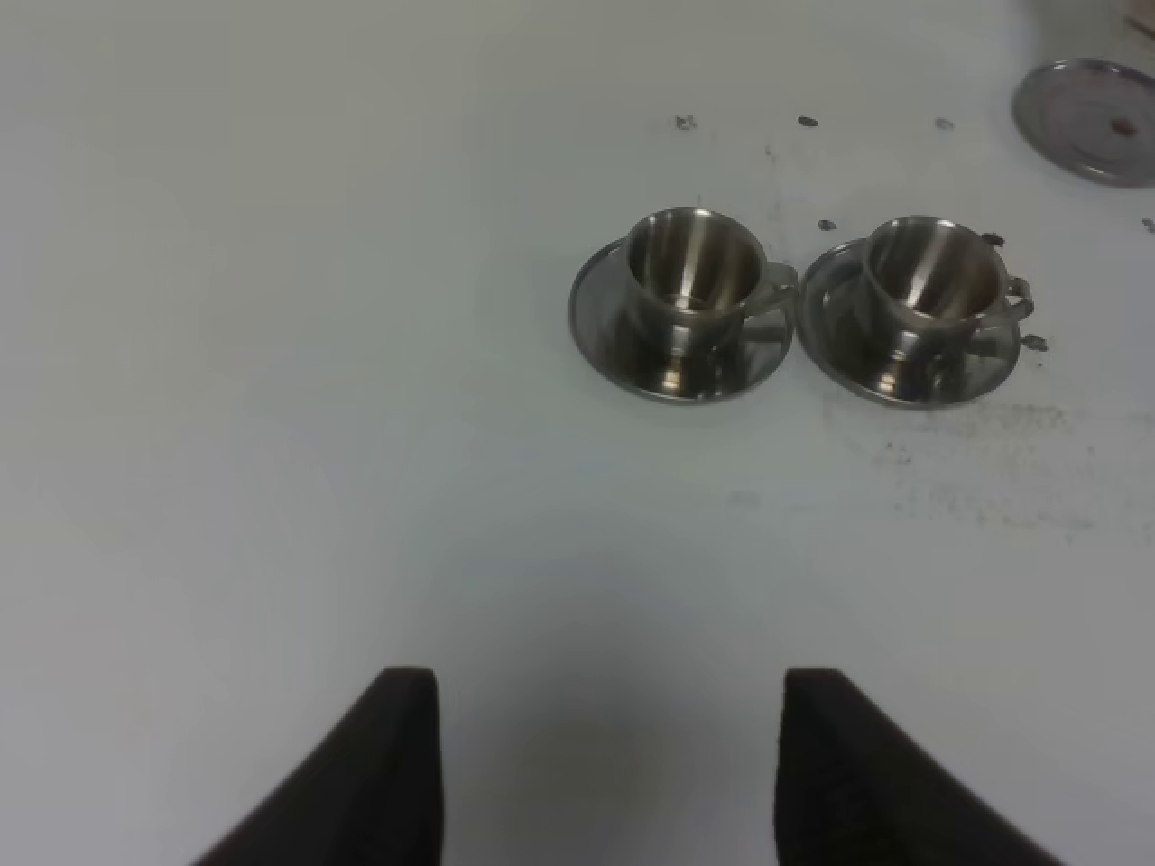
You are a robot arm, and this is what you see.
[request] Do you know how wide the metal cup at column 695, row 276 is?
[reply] 0.059 meters
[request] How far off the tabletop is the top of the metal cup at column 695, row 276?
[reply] 0.039 meters
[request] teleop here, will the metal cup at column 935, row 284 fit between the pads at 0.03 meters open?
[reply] no
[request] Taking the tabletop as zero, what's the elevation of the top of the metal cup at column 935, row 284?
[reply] 0.039 meters
